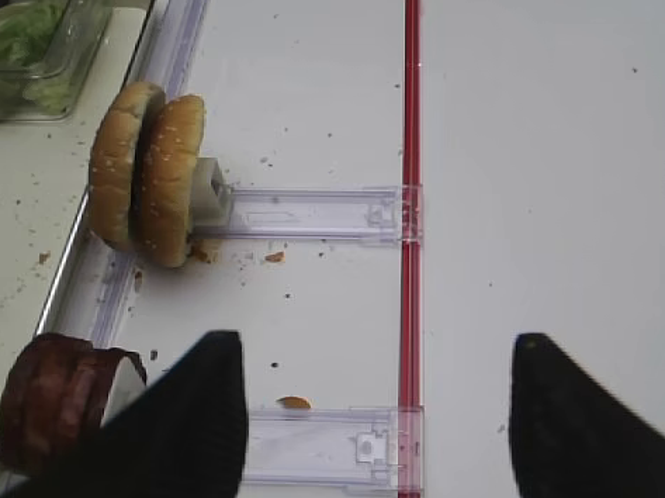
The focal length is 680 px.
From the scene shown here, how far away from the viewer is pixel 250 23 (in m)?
0.487

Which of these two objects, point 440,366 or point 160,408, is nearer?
point 160,408

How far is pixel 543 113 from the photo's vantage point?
0.420 meters

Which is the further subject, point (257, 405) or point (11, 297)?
point (11, 297)

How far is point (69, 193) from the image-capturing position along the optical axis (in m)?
0.410

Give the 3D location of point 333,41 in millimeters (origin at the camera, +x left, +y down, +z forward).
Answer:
(-1, -144, 469)

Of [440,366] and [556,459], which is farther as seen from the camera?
[440,366]

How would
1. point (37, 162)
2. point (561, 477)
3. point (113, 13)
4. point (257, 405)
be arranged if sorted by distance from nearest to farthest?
1. point (561, 477)
2. point (257, 405)
3. point (37, 162)
4. point (113, 13)

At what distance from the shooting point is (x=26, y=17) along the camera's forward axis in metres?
0.454

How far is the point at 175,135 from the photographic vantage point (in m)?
0.326

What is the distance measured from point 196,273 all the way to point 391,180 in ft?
0.400

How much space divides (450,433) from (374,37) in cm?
27.6

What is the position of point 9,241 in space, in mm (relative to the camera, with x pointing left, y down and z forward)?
(178, -5, 397)

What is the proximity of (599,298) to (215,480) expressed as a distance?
28.9 cm

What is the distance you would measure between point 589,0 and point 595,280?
9.16 inches

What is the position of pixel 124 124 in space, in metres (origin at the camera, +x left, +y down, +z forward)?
(0.096, -0.058, 0.321)

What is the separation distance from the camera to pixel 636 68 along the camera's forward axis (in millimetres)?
435

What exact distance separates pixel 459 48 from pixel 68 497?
1.415ft

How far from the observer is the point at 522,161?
0.400m

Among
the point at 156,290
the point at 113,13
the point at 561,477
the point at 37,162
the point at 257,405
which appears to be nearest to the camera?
the point at 561,477

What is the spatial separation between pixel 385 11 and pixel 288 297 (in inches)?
9.24

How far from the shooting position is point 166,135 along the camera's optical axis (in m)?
0.326

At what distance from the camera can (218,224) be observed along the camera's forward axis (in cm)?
38.1
